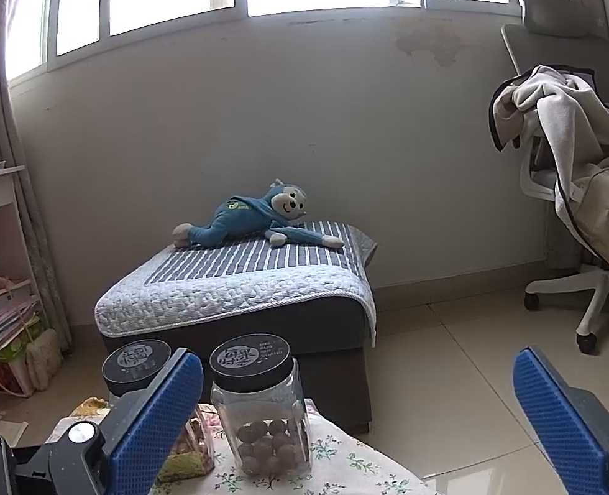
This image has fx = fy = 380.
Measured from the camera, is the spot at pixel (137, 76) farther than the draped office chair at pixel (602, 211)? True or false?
true

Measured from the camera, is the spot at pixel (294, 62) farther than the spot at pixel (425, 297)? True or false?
false

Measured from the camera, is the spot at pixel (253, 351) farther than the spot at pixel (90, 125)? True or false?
false

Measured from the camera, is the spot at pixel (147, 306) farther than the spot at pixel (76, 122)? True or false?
false

